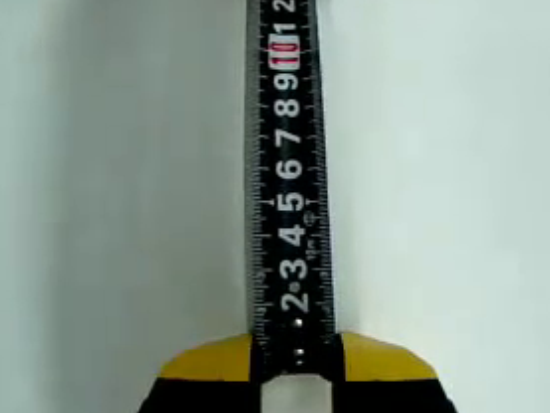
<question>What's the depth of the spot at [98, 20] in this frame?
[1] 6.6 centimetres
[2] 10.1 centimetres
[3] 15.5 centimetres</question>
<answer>[3]</answer>
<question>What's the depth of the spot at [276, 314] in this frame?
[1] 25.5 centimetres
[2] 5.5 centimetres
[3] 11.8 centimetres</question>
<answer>[3]</answer>
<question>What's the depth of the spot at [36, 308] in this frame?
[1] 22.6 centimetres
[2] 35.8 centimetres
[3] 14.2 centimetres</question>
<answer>[3]</answer>
